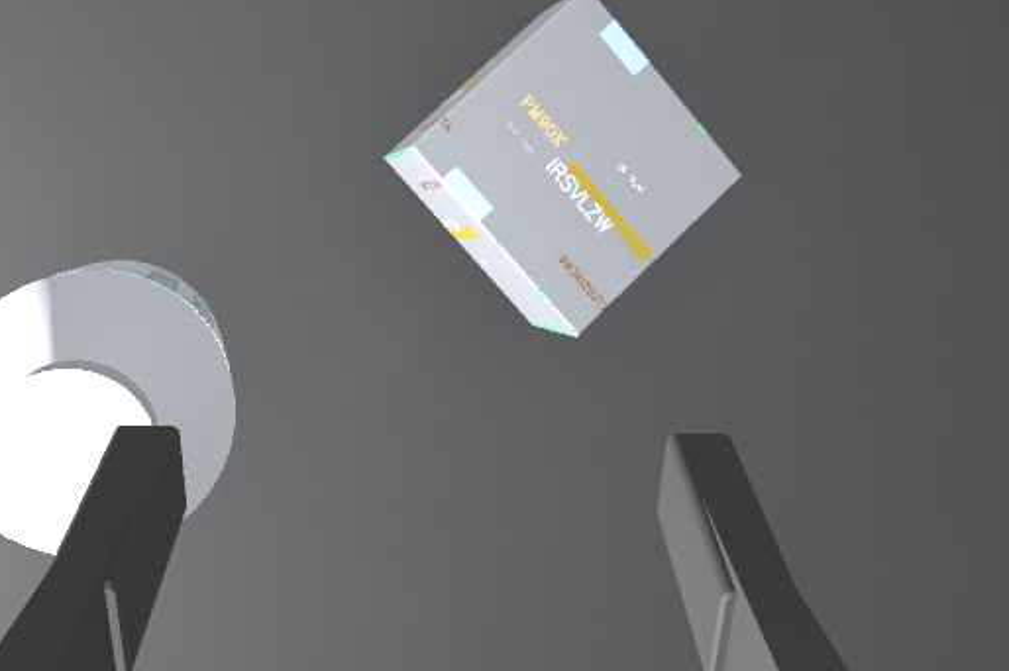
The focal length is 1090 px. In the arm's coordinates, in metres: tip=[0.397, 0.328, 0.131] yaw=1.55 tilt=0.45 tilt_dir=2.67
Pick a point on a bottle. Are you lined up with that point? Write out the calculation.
Bottle: at (83, 399)
Spot straight below the gripper: (307, 350)
Gap right in the picture ~ -0.052 m
Gap up in the picture ~ 0.008 m, after correcting for the viewing angle (in raw pixels, the point is below the landing spot)
Picture right, in the arm's axes = (cos(yaw), sin(yaw)) = (cos(1.55), sin(1.55)) = (0.021, 1.000)
Picture up, in the arm's axes = (-sin(yaw), cos(yaw)) = (-1.000, 0.021)
Move = gap right * picture right + gap up * picture up = -0.052 * (0.021, 1.000) + 0.008 * (-1.000, 0.021) = (-0.009, -0.052) m
New position = tip + move = (0.397, 0.328) + (-0.009, -0.052) = (0.388, 0.276) m
Length of the move = sqrt((-0.009)**2 + (-0.052)**2) = 0.053 m
Lined up (within 0.02 m)? 0.053 >= 0.02, so no
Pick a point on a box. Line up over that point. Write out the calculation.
Box: at (566, 165)
Spot straight below the gripper: (307, 350)
Gap right in the picture ~ 0.067 m
Gap up in the picture ~ 0.056 m
Picture right, in the arm's axes = (cos(yaw), sin(yaw)) = (cos(1.55), sin(1.55)) = (0.021, 1.000)
Picture up, in the arm's axes = (-sin(yaw), cos(yaw)) = (-1.000, 0.021)
Move = gap right * picture right + gap up * picture up = 0.067 * (0.021, 1.000) + 0.056 * (-1.000, 0.021) = (-0.055, 0.068) m
New position = tip + move = (0.397, 0.328) + (-0.055, 0.068) = (0.342, 0.396) m
Length of the move = sqrt((-0.055)**2 + 0.068**2) = 0.087 m
Already lined up (within 0.02 m)? 0.087 >= 0.02, so no
